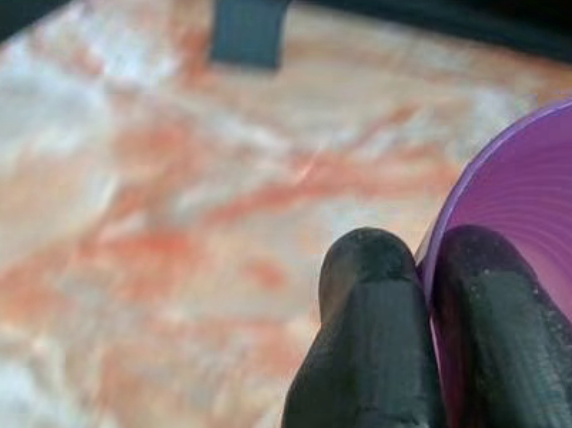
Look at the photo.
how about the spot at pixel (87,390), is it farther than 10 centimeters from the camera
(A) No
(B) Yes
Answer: B
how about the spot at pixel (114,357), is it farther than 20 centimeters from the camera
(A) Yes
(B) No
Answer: A
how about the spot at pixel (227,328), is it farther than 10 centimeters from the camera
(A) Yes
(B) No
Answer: A
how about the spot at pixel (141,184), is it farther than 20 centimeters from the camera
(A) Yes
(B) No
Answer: A
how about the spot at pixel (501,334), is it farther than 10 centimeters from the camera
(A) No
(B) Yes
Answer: A
